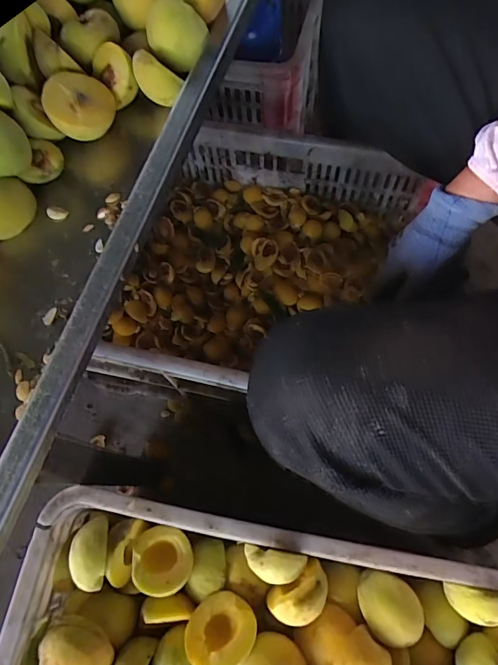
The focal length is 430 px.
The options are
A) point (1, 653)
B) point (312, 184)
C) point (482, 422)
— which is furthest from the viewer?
point (312, 184)

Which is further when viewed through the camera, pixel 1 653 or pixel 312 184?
pixel 312 184

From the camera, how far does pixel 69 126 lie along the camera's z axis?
1.329 feet

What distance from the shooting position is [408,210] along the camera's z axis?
2.160ft

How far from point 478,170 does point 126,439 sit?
2.057 ft

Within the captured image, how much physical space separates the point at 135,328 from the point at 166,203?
0.204 metres

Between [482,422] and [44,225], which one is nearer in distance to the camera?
[482,422]

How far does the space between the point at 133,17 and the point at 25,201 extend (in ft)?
0.780

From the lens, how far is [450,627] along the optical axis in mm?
418

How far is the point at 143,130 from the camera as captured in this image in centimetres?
46.4

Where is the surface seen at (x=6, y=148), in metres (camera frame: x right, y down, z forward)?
(-0.212, -0.160, 0.374)

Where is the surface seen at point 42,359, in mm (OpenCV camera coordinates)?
(-170, 22, 353)

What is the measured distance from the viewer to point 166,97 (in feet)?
1.391

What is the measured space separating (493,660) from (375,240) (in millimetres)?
514

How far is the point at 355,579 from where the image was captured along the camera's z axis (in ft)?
1.388

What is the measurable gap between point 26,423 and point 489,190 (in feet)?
1.341

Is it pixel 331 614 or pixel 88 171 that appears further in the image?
pixel 88 171

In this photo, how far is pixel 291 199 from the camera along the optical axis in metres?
0.654

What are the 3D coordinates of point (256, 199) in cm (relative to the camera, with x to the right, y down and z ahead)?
(1.2, -20.7, 66.9)

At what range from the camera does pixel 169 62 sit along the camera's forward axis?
0.427 meters

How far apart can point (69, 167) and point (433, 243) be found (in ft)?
1.229

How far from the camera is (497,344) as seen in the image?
33.4cm

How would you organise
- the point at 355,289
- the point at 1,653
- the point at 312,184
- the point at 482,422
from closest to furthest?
the point at 482,422, the point at 1,653, the point at 355,289, the point at 312,184
